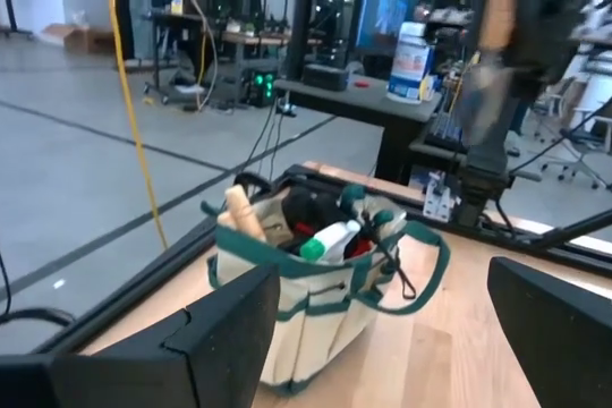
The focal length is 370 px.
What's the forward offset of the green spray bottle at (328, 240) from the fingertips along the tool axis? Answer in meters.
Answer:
About 0.172 m
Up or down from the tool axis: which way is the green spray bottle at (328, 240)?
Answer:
Down
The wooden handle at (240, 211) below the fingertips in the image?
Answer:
No
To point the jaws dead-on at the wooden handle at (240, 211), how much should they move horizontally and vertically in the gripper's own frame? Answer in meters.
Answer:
Left 0.104 m, down 0.056 m
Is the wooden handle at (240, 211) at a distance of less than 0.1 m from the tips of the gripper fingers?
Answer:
No
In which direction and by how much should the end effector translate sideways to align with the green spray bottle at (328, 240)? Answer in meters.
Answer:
Left 0.026 m
